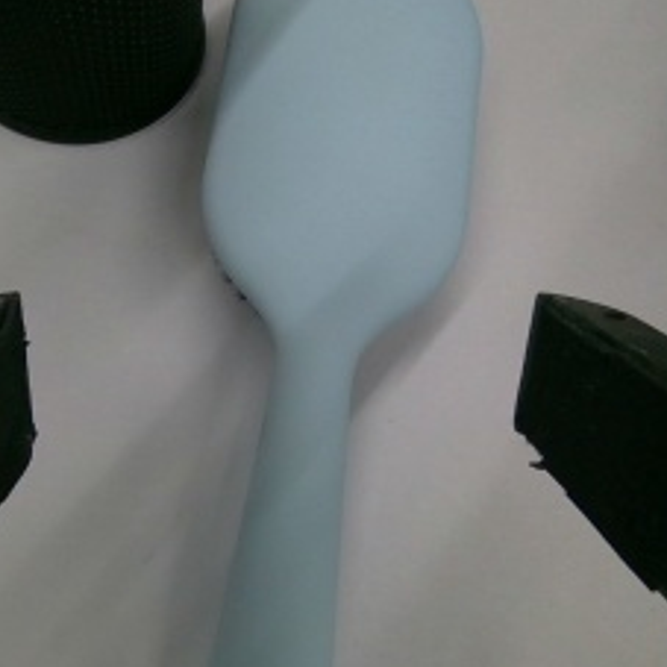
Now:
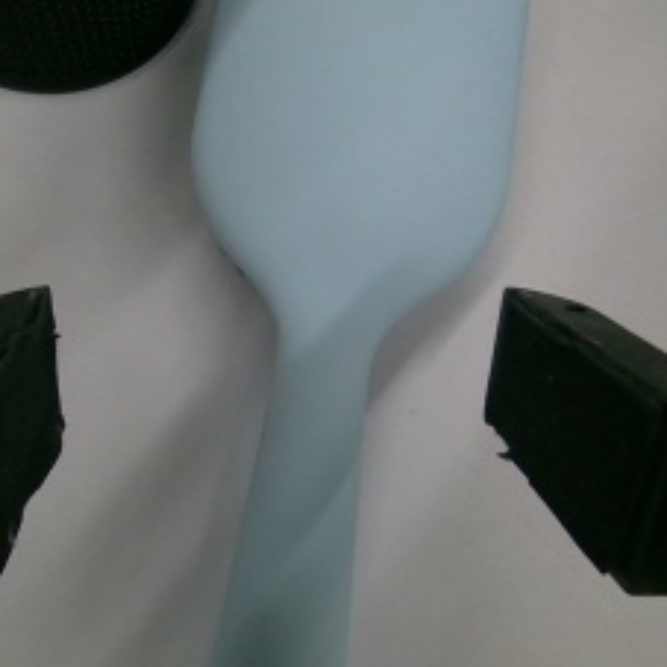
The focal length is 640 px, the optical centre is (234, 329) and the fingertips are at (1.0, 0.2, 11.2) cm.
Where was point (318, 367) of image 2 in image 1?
[305, 369]
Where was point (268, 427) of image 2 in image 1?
[264, 424]
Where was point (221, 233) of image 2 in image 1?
[226, 261]
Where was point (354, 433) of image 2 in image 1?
[339, 435]
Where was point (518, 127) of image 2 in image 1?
[476, 177]
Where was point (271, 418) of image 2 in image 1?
[266, 416]
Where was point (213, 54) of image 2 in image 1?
[224, 100]
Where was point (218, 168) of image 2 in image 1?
[222, 195]
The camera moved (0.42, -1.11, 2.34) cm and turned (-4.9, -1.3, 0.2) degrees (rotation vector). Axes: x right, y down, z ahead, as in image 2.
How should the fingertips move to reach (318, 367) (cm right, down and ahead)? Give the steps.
Match in image 1: (305, 369)
Lens distortion: small
With the camera's turn undone = (305, 369) rotated by (4.9, 1.3, -0.2) degrees = (320, 314)
Disparity in y = 314 - 367 = -53 px
Pixels from centre = 314 - 329 = -15 px
Depth = (focal length * move down - pixels from centre * move ahead) / disparity = (640 * (-1.11) - (-15) * 2.34) / (-53) = (-710.4 - (-35.1)) / (-53) = -675.3 / (-53) = 12.7 cm
Right of the camera = (x - centre x) * depth / focal length = (318 - 234) * 12.7 / 640 = 1.7 cm
Down from the camera = (y - centre y) * depth / focal length = (367 - 329) * 12.7 / 640 = 0.8 cm
From the fingertips = (right, down, depth) - fingertips = (1.7, 0.8, 12.7) - (1.0, 0.2, 11.2) = (0.7, 0.6, 1.5) cm
Between the fingers? maybe
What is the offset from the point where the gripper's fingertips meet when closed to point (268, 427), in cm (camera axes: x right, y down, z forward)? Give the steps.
Match in image 1: (264, 424)
Lens distortion: small
With the camera's turn undone = (264, 424) rotated by (4.9, 1.3, -0.2) degrees = (278, 369)
Disparity in y = 369 - 427 = -58 px
Pixels from centre = 369 - 329 = 40 px
Depth = (focal length * move down - pixels from centre * move ahead) / disparity = (640 * (-1.11) - 40 * 2.34) / (-58) = (-710.4 - 93.6) / (-58) = -804 / (-58) = 13.9 cm
Right of the camera = (x - centre x) * depth / focal length = (268 - 234) * 13.9 / 640 = 0.7 cm
Down from the camera = (y - centre y) * depth / focal length = (427 - 329) * 13.9 / 640 = 2.1 cm
From the fingertips = (right, down, depth) - fingertips = (0.7, 2.1, 13.9) - (1.0, 0.2, 11.2) = (-0.3, 1.9, 2.7) cm
Between the fingers? no
